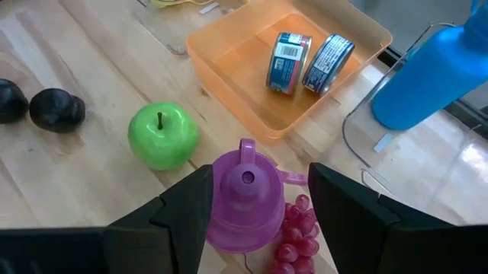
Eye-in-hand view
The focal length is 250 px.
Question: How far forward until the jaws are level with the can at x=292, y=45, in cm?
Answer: 24.2 centimeters

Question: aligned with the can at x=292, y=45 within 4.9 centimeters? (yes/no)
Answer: No

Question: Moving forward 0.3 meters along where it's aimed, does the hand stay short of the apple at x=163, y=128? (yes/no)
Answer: No

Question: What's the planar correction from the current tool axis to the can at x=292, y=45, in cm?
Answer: Right: 5.3 centimeters, up: 5.2 centimeters

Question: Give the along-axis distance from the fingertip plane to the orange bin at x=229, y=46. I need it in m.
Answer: 0.334 meters

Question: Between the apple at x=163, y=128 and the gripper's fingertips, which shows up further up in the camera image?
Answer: The apple at x=163, y=128

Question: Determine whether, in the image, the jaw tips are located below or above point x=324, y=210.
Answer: Above

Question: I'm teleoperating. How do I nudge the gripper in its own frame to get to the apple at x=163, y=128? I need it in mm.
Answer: Left: 99 millimeters, down: 34 millimeters, forward: 165 millimeters

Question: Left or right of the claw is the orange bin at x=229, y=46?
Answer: Left

